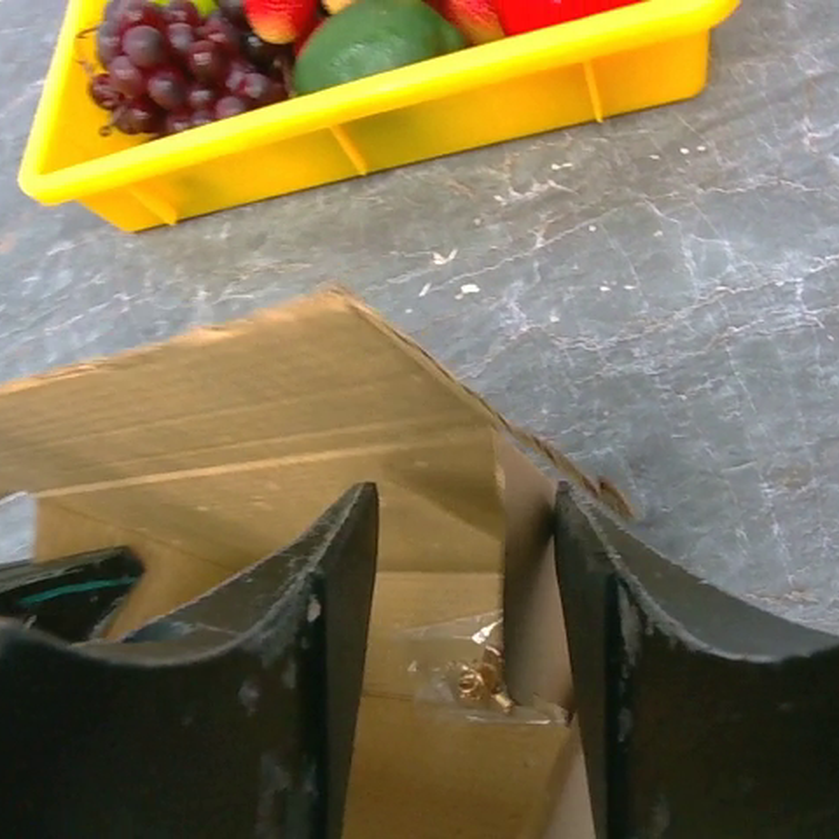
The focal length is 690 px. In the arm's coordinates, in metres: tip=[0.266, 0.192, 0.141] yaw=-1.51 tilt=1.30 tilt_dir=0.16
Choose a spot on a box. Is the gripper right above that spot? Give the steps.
Box: at (638, 56)
Spot straight below the gripper: (582, 591)
Error right in the picture ≈ 0.051 m
Error up in the picture ≈ 0.214 m
Picture right, in the arm's axes = (cos(yaw), sin(yaw)) = (cos(-1.51), sin(-1.51)) = (0.061, -0.998)
Picture up, in the arm's axes = (-sin(yaw), cos(yaw)) = (0.998, 0.061)
Move = error right * picture right + error up * picture up = 0.051 * (0.061, -0.998) + 0.214 * (0.998, 0.061) = (0.217, -0.038) m
New position = tip + move = (0.266, 0.192) + (0.217, -0.038) = (0.483, 0.154) m
Distance to move = sqrt(0.217^2 + (-0.038)^2) = 0.220 m
Lined up (within 0.02 m)? 0.220 >= 0.02, so no
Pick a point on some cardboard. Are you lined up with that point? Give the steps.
Cardboard: at (191, 450)
Spot straight below the gripper: (582, 591)
Error right in the picture ≈ -0.068 m
Error up in the picture ≈ 0.018 m
Picture right, in the arm's axes = (cos(yaw), sin(yaw)) = (cos(-1.51), sin(-1.51)) = (0.061, -0.998)
Picture up, in the arm's axes = (-sin(yaw), cos(yaw)) = (0.998, 0.061)
Move = error right * picture right + error up * picture up = -0.068 * (0.061, -0.998) + 0.018 * (0.998, 0.061) = (0.014, 0.069) m
New position = tip + move = (0.266, 0.192) + (0.014, 0.069) = (0.280, 0.261) m
Distance to move = sqrt(0.014^2 + 0.069^2) = 0.070 m
Lined up (within 0.02 m)? 0.070 >= 0.02, so no
